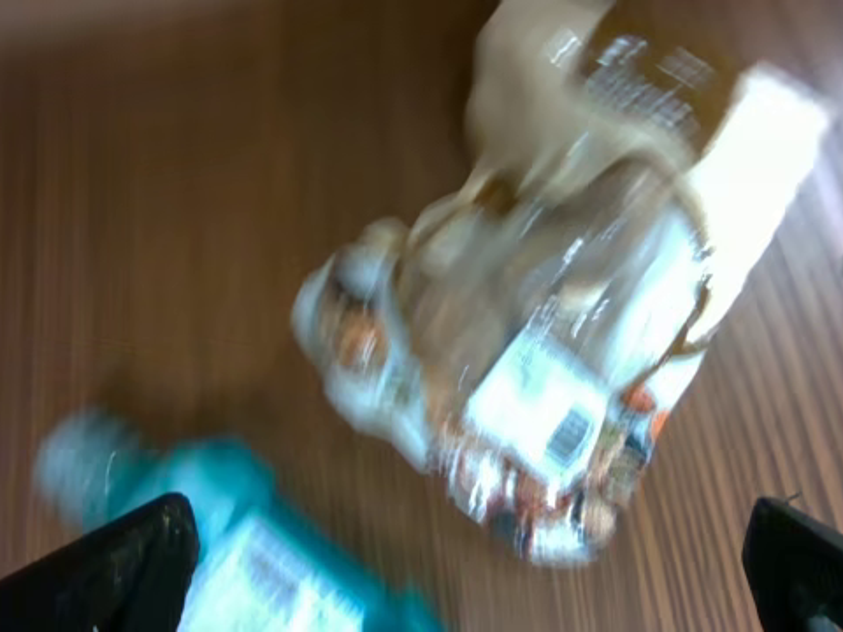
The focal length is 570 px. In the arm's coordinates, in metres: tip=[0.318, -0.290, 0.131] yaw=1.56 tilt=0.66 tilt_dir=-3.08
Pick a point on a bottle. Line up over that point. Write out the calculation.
Bottle: pixel (278, 580)
Going straight down, the gripper lands at: (490, 479)
Error right in the image ≈ -0.073 m
Error up in the image ≈ -0.034 m
Image right, in the arm's axes = (cos(yaw), sin(yaw)) = (cos(1.56), sin(1.56)) = (0.011, 1.000)
Image up, in the arm's axes = (-sin(yaw), cos(yaw)) = (-1.000, 0.011)
Move = error right × image right + error up × image up = -0.073 × (0.011, 1.000) + (-0.034) × (-1.000, 0.011) = (0.033, -0.073) m
New position = tip + move = (0.318, -0.290) + (0.033, -0.073) = (0.351, -0.363) m
Length of the move = √(0.033² + (-0.073)²) = 0.080 m
Lined up before moving (within 0.02 m)? 0.080 ≥ 0.02, so no
